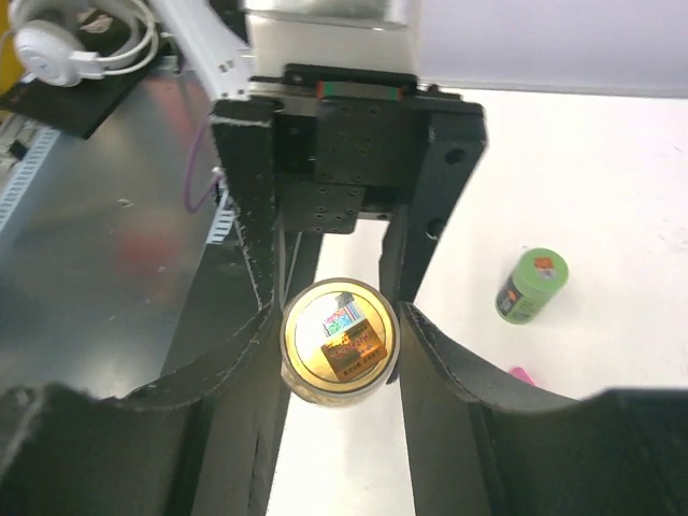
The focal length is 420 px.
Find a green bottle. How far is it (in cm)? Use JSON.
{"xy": [539, 276], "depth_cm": 42.1}
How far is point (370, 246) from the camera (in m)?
0.571
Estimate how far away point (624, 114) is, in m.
0.641
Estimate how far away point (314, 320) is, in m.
0.130
